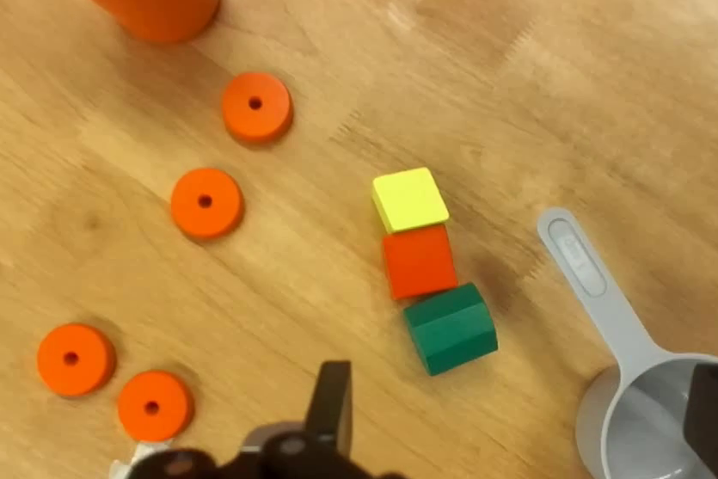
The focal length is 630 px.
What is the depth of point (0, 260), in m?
0.331
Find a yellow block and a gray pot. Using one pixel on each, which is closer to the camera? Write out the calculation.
Yellow block: pixel (410, 201), depth ≈ 31.0 cm
Gray pot: pixel (653, 453), depth ≈ 34.5 cm
Comparison: 31.0 < 34.5
Closer: yellow block
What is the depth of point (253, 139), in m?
0.333
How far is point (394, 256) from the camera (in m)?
0.314
